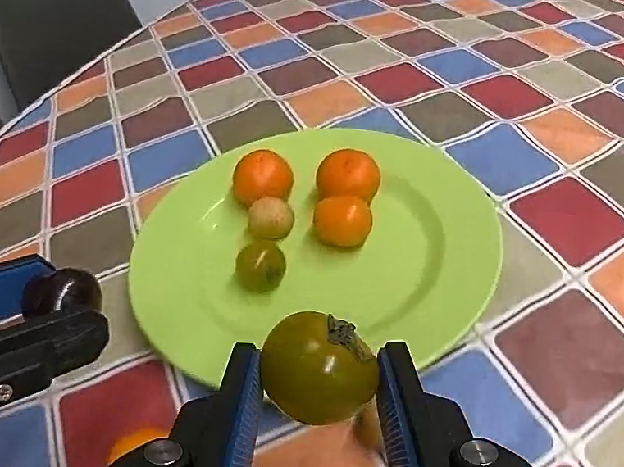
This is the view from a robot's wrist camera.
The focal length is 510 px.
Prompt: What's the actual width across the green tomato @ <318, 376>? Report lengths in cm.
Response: 3 centimetres

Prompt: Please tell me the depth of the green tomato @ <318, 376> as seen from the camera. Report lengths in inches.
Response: 4 inches

